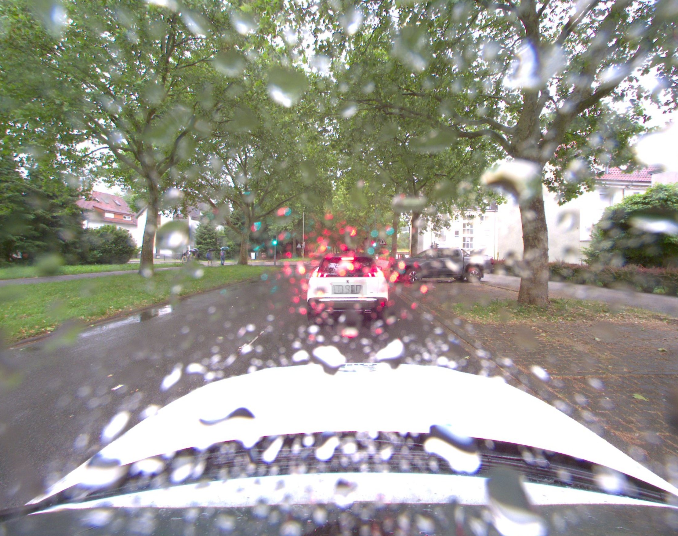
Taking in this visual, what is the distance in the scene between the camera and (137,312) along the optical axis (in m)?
8.00

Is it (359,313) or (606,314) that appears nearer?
(359,313)

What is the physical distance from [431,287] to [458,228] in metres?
44.9

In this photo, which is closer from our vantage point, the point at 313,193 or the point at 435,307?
the point at 435,307

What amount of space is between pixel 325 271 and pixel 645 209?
14.7 metres

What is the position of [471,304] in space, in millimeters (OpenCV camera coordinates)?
(3559, 956, 7848)

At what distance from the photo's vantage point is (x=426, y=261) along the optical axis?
14938 millimetres

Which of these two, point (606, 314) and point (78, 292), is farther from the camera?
point (78, 292)

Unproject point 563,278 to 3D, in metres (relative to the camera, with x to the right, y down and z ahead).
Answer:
(11.61, 0.50, 14.90)

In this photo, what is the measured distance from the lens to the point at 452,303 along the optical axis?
8.54 m

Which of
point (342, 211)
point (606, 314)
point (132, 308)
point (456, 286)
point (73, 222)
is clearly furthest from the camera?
point (342, 211)

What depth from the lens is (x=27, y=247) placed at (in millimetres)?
23291

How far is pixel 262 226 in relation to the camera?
6584 centimetres

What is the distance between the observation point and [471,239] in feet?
176

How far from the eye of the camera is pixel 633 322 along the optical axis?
5.88 metres

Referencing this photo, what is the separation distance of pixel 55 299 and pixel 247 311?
5.25 m

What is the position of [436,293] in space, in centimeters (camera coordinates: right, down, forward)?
(369, 92, 1108)

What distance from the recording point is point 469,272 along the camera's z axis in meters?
15.0

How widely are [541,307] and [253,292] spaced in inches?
368

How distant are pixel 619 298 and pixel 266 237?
211 feet

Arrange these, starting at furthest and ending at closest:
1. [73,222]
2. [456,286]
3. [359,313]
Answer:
1. [73,222]
2. [456,286]
3. [359,313]

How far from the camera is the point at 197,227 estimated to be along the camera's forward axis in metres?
52.6

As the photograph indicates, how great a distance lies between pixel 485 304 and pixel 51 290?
13.1 metres
